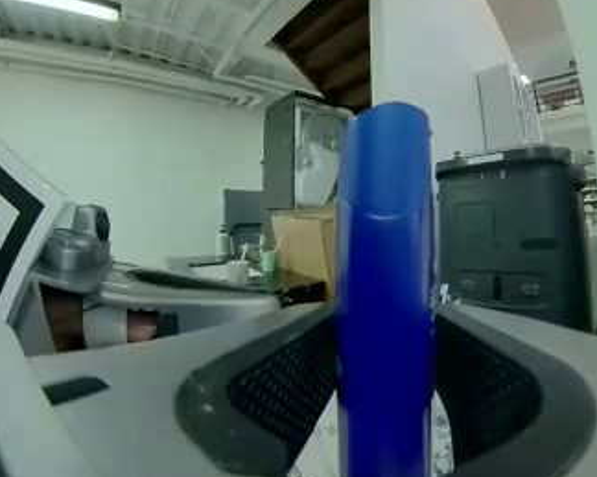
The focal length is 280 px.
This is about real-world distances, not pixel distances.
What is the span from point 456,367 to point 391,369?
26 millimetres

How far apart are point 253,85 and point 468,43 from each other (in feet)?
7.922

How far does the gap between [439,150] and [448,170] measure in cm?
45.6

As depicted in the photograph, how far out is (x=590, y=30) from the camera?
0.254m

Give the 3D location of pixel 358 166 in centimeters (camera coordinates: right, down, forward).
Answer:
(1.8, -2.2, 8.4)

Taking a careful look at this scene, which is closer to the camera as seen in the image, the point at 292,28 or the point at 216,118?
the point at 292,28

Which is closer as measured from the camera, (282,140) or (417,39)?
(417,39)

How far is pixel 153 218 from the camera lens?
321.0 centimetres

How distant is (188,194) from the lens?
3.378 meters

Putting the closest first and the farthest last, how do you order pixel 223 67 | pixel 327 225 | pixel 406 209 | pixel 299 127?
pixel 406 209, pixel 327 225, pixel 299 127, pixel 223 67

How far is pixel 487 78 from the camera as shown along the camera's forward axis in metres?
1.520

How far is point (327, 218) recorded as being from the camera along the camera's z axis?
1.118 metres

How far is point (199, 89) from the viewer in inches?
116.47

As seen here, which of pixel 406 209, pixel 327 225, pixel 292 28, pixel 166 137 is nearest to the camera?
pixel 406 209

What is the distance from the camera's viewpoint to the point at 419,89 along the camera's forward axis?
1178mm

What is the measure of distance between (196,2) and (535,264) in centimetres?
300.2

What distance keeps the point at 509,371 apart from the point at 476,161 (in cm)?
93.2

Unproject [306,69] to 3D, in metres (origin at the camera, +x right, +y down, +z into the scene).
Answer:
(0.004, -1.662, 2.473)

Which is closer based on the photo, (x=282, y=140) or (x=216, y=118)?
(x=282, y=140)

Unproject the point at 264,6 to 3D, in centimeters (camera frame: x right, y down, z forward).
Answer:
(-37.4, -168.9, 169.2)

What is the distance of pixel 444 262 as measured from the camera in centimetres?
99.0

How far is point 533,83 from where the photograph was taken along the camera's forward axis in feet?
12.132

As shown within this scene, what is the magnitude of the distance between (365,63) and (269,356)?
254.1 centimetres
